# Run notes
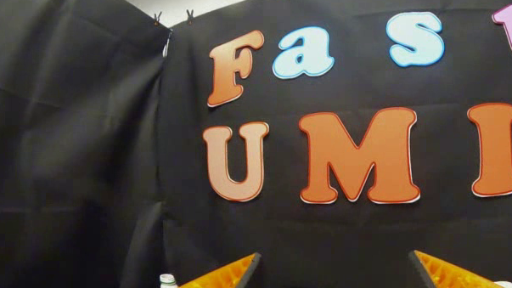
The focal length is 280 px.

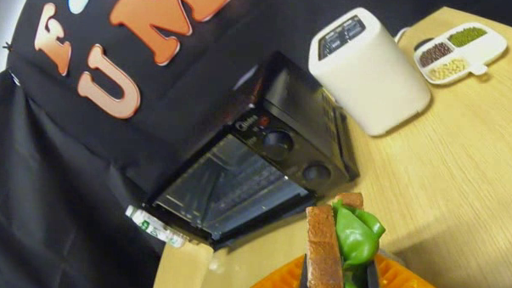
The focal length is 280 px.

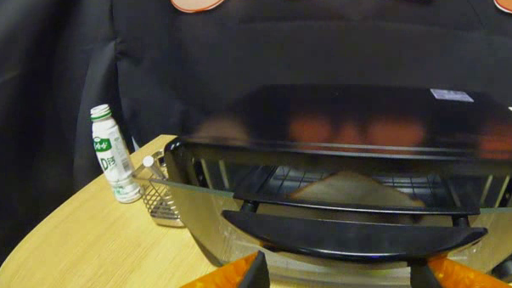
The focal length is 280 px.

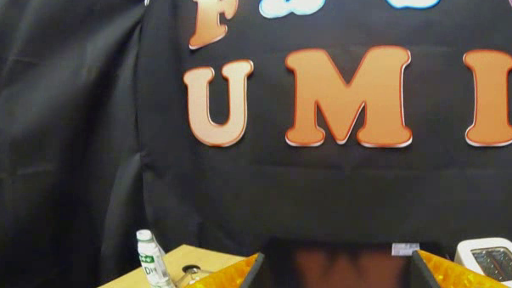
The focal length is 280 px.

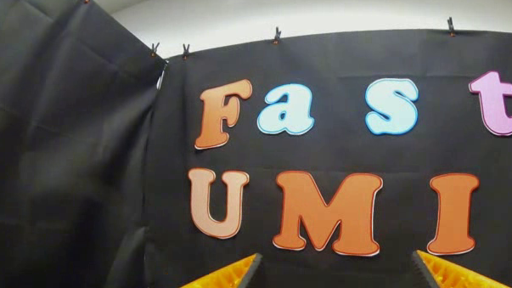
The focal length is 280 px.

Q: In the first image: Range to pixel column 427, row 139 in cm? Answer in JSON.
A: {"answer_cm": 63.4}
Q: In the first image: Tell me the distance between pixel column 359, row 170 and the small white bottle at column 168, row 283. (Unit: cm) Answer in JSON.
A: {"answer_cm": 59.9}
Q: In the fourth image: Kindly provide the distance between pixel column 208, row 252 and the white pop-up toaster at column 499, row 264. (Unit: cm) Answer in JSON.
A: {"answer_cm": 77.4}
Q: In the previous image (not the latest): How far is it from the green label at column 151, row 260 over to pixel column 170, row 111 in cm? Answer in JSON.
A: {"answer_cm": 64.0}
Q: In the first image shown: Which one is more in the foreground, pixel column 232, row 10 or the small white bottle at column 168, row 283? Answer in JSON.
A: {"answer": "small white bottle at column 168, row 283"}
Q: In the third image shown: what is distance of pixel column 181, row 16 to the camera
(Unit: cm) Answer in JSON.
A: {"answer_cm": 70.4}
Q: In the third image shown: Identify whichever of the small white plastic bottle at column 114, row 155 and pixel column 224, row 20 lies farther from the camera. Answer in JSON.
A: {"answer": "pixel column 224, row 20"}
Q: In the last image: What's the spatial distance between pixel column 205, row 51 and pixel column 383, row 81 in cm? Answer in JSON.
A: {"answer_cm": 96.7}
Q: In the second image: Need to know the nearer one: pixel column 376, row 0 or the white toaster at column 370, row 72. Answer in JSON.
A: {"answer": "white toaster at column 370, row 72"}
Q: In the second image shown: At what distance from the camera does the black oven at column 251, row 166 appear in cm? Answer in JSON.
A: {"answer_cm": 55.7}
